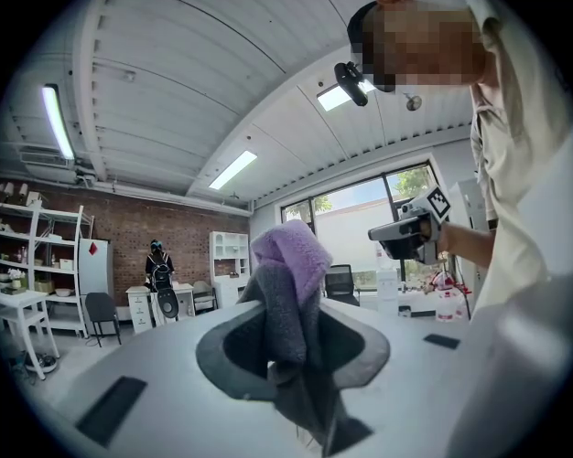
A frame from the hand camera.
whats closer to the camera the point at (x=305, y=143) or the point at (x=250, y=181)
Answer in a sentence.
Answer: Of the point at (x=305, y=143) and the point at (x=250, y=181), the one in front from the camera's view is the point at (x=305, y=143).
Checking: how far is the point at (x=368, y=265) from my camera right now? Answer in a sentence.
Answer: By my estimate, the point at (x=368, y=265) is 2.40 m from the camera.
I want to know how far the point at (x=342, y=276) is from the camera. Answer in a sentence.
Answer: The estimated depth of the point at (x=342, y=276) from the camera is 2.21 m.
Has the point at (x=398, y=194) got more than 1 m of space between it and the camera?
Answer: yes
Determine whether the point at (x=348, y=139) or the point at (x=244, y=208) is closer to the camera. Answer in a sentence.
Answer: For the point at (x=348, y=139) versus the point at (x=244, y=208), closer to the camera is the point at (x=348, y=139).
Any idea how far the point at (x=244, y=208) is from the point at (x=250, y=181)? Answer in a sentence.
Answer: Taking depth into account, the point at (x=244, y=208) and the point at (x=250, y=181) are 1.44 m apart.
Find the real distance, not the image one, between the point at (x=305, y=143) and the point at (x=368, y=265). Answer in a sentence.
Answer: The straight-line distance between the point at (x=305, y=143) and the point at (x=368, y=265) is 2.49 m.
Find the real distance, not the image one, between the point at (x=398, y=194) and the point at (x=342, y=276). Answer in a sentence.
Answer: The direct distance between the point at (x=398, y=194) and the point at (x=342, y=276) works out to 1.88 m.
